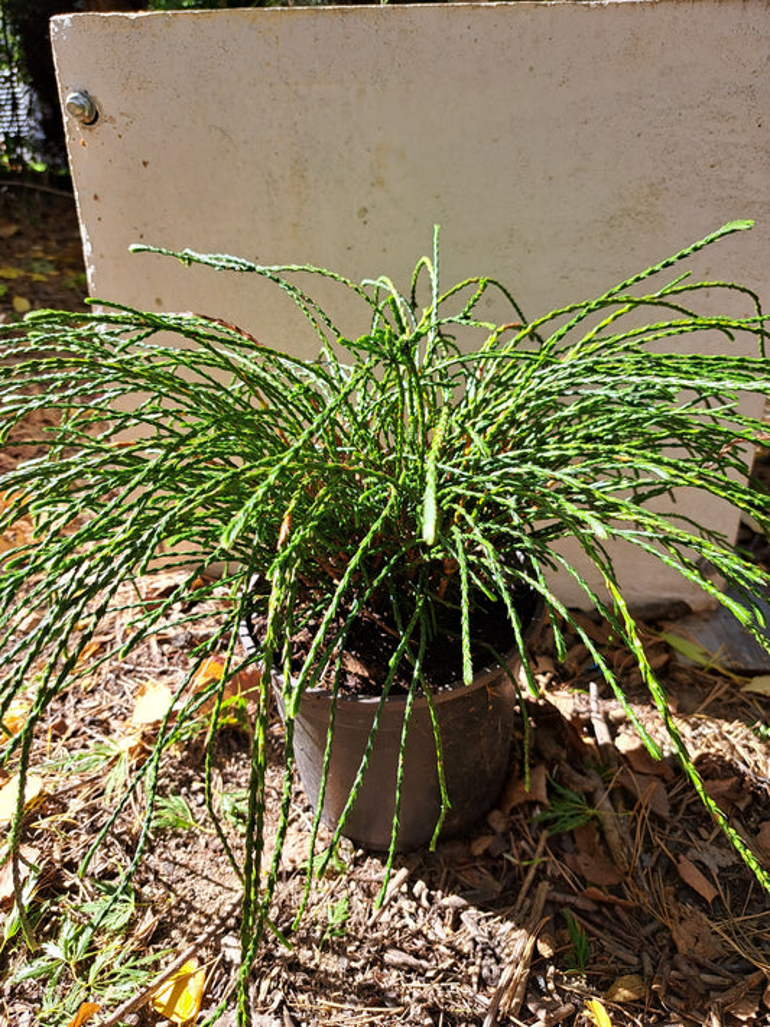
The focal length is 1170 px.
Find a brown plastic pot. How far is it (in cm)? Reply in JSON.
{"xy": [421, 783], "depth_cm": 91.6}
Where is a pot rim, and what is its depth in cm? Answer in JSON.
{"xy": [418, 699], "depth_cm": 83.3}
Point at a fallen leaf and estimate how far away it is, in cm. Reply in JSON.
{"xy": [593, 857], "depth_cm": 96.7}
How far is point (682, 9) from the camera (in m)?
0.978
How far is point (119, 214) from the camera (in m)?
1.109
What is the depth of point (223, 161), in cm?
107.6
